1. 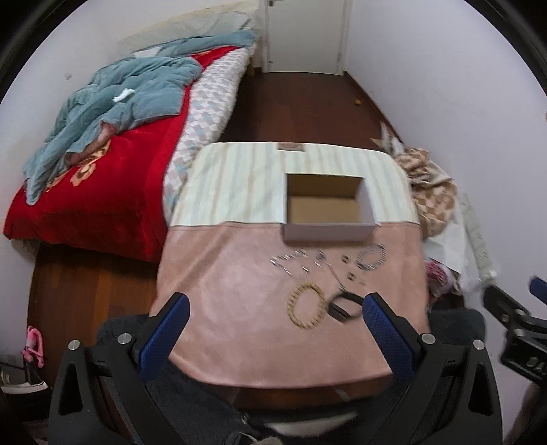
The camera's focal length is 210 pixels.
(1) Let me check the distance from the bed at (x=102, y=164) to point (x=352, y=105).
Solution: 183.5 cm
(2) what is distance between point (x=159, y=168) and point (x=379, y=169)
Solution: 59.1 cm
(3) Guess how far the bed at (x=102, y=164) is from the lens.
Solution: 49.5 cm
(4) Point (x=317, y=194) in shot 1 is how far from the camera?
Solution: 47.2 cm
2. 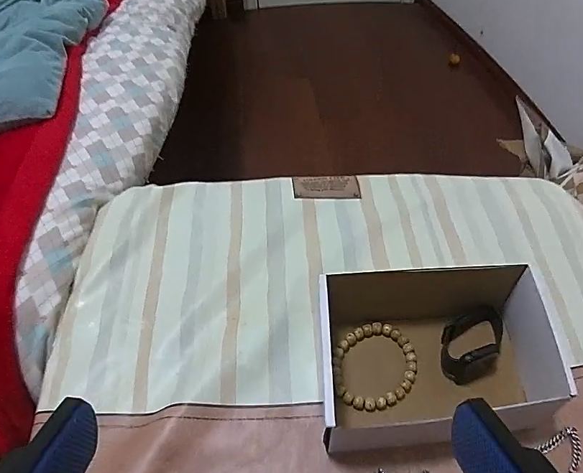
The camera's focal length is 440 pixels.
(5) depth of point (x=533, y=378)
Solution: 31.2 cm
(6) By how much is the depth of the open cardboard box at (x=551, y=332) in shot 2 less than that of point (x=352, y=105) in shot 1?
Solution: 121.8 cm
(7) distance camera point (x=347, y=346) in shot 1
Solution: 32.3 cm
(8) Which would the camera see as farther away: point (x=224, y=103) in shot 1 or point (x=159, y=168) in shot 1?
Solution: point (x=224, y=103) in shot 1
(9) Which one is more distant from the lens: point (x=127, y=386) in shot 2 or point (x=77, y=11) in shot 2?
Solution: point (x=77, y=11) in shot 2
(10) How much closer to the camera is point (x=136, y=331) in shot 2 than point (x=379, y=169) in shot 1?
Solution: 13.0 cm
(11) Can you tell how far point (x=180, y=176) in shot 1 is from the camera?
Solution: 49.4 cm
